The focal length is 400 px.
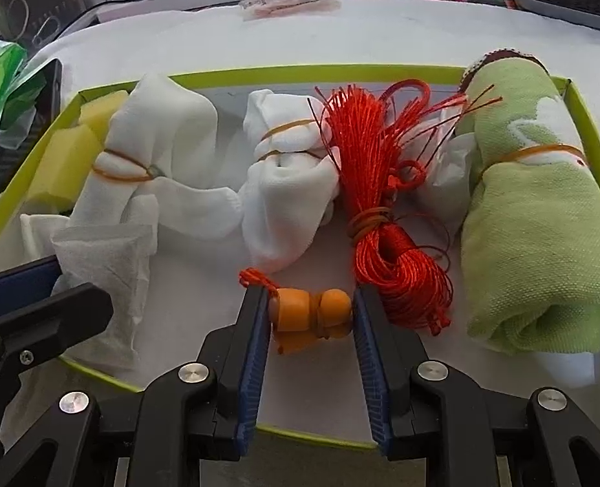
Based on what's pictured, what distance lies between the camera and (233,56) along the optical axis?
0.259m

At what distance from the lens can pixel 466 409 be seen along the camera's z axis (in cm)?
6.8

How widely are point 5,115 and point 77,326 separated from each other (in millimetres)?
301

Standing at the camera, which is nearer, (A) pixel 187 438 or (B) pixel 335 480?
(A) pixel 187 438

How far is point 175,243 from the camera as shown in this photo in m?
0.169

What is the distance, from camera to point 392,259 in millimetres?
130

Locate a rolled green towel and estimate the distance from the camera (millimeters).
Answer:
(537, 228), 94 millimeters

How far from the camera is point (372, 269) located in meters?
0.125

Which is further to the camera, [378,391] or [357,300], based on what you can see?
[357,300]

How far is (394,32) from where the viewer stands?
24.4 centimetres

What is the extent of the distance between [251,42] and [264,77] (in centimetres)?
11.1

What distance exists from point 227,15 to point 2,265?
27.3 centimetres

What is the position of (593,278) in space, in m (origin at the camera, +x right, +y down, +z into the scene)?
(0.076, 0.011, 0.083)

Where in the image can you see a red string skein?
[375, 190]

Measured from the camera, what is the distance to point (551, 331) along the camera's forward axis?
95mm

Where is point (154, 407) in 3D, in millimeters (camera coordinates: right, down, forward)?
(-28, 33, 70)

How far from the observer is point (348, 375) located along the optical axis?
12.6cm

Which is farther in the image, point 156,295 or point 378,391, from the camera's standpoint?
point 156,295

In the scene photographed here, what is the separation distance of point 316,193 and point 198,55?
205 mm
